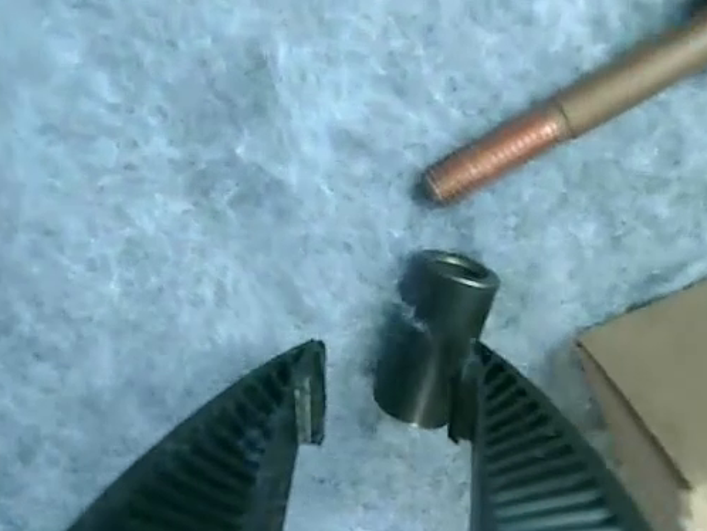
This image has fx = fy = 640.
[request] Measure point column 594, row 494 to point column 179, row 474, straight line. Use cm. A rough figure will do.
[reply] approx 6 cm
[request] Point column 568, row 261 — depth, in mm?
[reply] Somewhere near 139 mm.
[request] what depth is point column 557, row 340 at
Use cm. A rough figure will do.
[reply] About 15 cm.
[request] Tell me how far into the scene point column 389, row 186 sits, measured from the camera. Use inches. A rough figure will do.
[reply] That's 5 in.
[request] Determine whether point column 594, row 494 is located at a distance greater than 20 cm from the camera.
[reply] No
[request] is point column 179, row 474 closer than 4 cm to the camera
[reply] No
